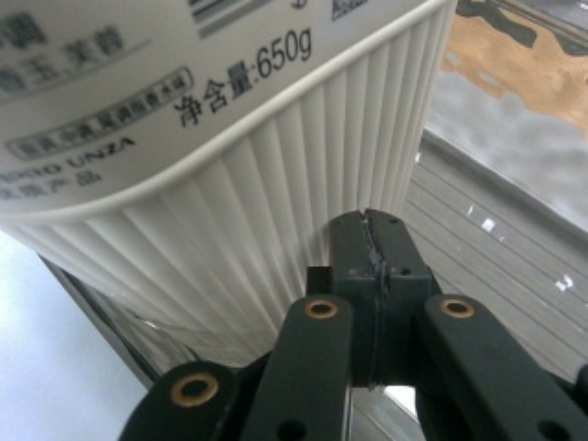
### Estimate the camera's range to point <452, 113>. (in inches) A rough figure will do.
About 7 in.

### Tell me the distance from the viewpoint to point <508, 287>. (in inches) A rough figure will do.
About 6 in.

### Check whether the distance from the camera to point <28, 373> exceeds 13 in. Answer yes or no.
No.

### Depth of point <10, 276> from the viewer in inches? A rough figure will do.
About 7 in.

### I want to know how far point <561, 103> is from the camera. (in inches) A rough figure will do.
About 5 in.

### what depth is point <65, 403> at
(in inches) A rough figure will do.
About 6 in.

